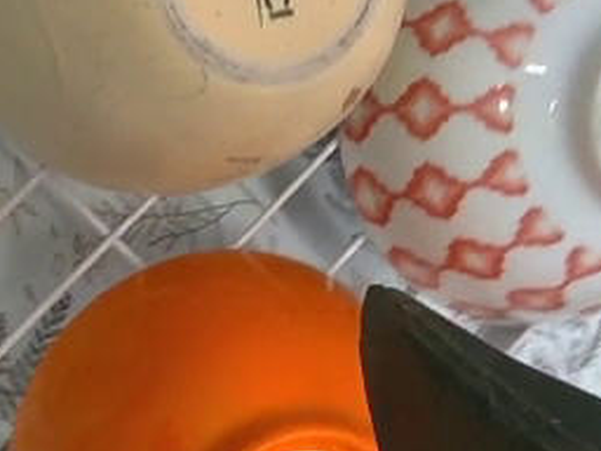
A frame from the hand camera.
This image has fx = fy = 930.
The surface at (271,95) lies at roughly 17.9 centimeters from the camera.
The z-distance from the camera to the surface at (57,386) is 21.5 centimeters.
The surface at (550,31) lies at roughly 22.7 centimeters from the camera.
